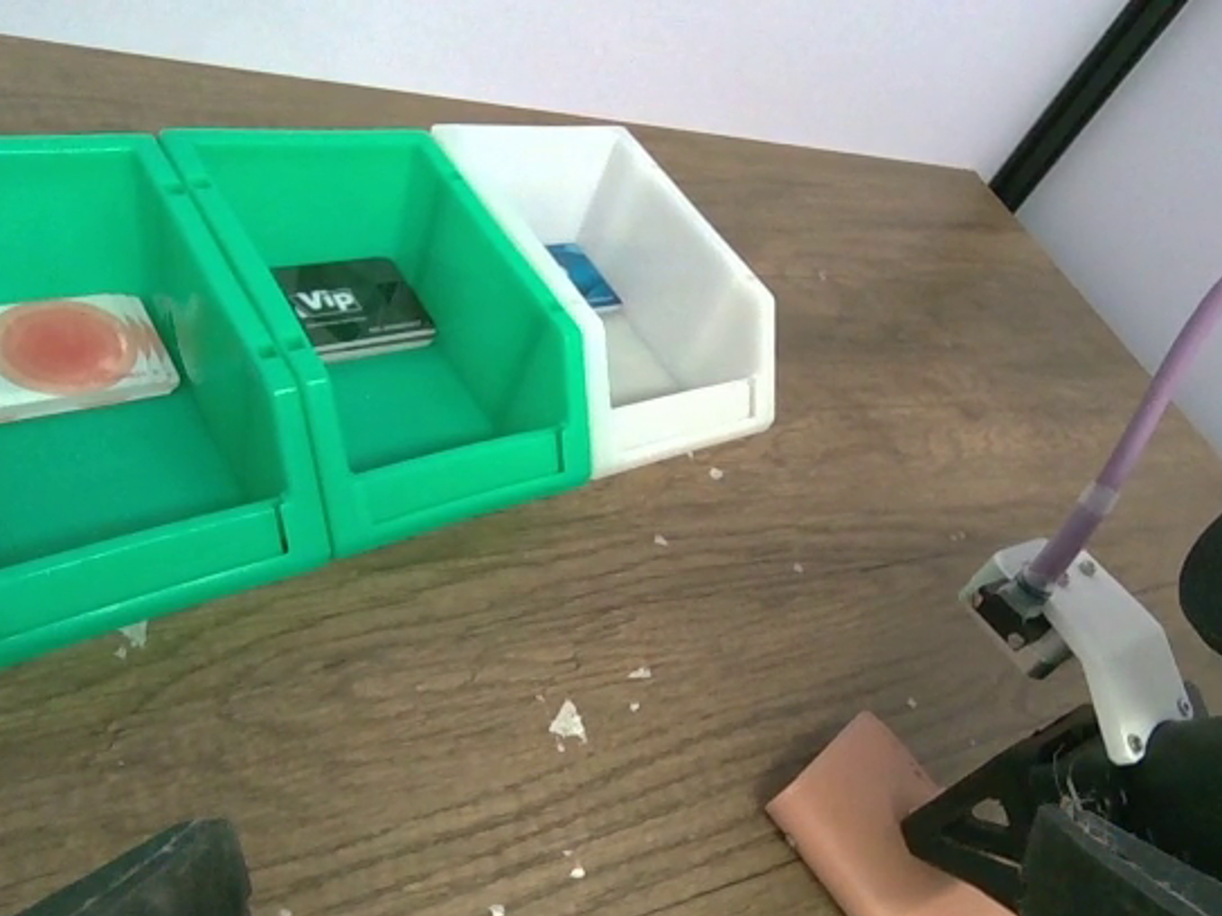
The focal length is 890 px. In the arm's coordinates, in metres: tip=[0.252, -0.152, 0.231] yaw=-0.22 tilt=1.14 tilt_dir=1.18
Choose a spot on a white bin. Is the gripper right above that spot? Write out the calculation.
White bin: at (683, 358)
Spot straight below the gripper: below the picture
Gap right in the picture ≈ 0.103 m
Gap up in the picture ≈ 0.353 m
Picture right, in the arm's axes = (cos(yaw), sin(yaw)) = (cos(-0.22), sin(-0.22)) = (0.976, -0.218)
Picture up, in the arm's axes = (-sin(yaw), cos(yaw)) = (0.218, 0.976)
Move = gap right × picture right + gap up × picture up = 0.103 × (0.976, -0.218) + 0.353 × (0.218, 0.976) = (0.177, 0.322) m
Target = tip + move = (0.252, -0.152) + (0.177, 0.322) = (0.429, 0.170) m
Distance to move = √(0.177² + 0.322²) = 0.367 m
Lined up (within 0.02 m)? 0.367 ≥ 0.02, so no
